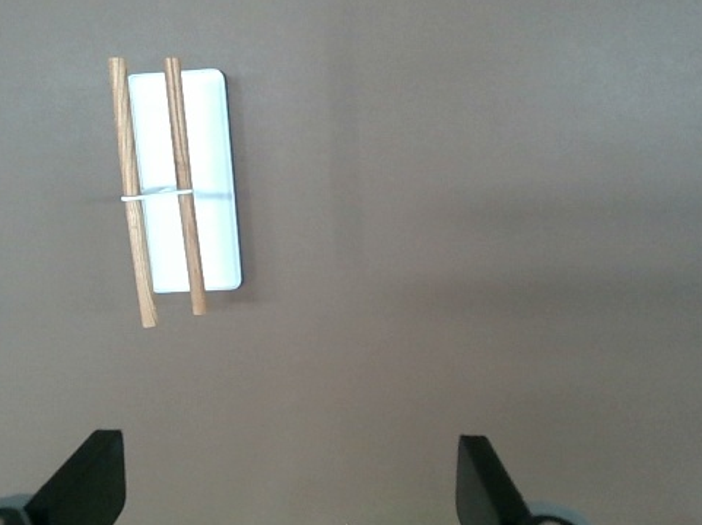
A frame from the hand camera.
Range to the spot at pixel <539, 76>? about 23.5 inches
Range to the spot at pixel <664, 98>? about 23.8 inches
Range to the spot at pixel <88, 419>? about 26.7 inches
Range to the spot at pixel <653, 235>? about 25.0 inches
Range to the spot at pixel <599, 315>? about 25.7 inches
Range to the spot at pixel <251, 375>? about 26.2 inches
